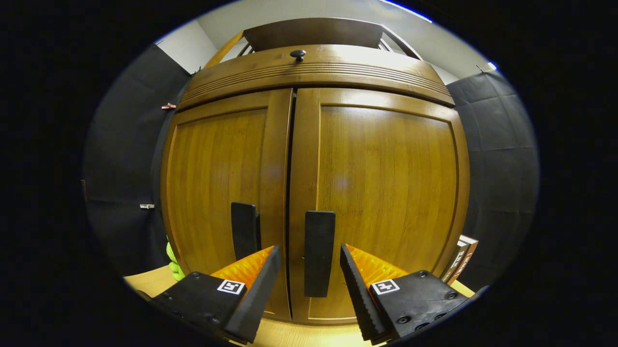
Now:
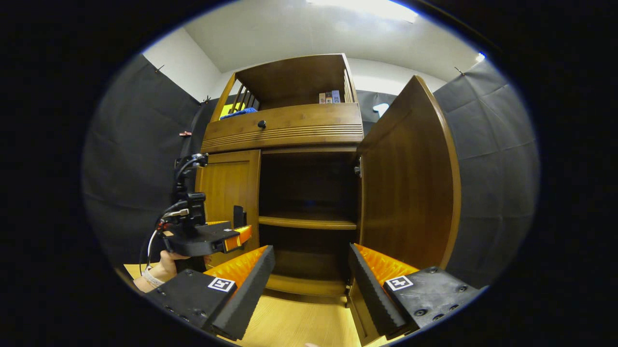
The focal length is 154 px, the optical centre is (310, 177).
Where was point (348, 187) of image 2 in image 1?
hidden
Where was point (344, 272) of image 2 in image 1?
hidden
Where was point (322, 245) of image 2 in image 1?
hidden
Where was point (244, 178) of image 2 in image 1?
[255, 136]
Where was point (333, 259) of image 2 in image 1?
hidden
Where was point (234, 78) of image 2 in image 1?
[240, 36]
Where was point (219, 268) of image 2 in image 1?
on the gripper
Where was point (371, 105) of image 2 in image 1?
hidden
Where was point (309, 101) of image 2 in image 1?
hidden
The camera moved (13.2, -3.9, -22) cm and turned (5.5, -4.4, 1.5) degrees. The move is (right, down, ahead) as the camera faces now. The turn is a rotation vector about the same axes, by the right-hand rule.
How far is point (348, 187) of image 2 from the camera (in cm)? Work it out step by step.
Same point in image 1: hidden, so can't triangulate
Depth by eye ≈ 77.2 cm
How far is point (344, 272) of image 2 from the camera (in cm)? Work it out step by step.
Same point in image 1: hidden, so can't triangulate
Depth by eye ≈ 53.1 cm
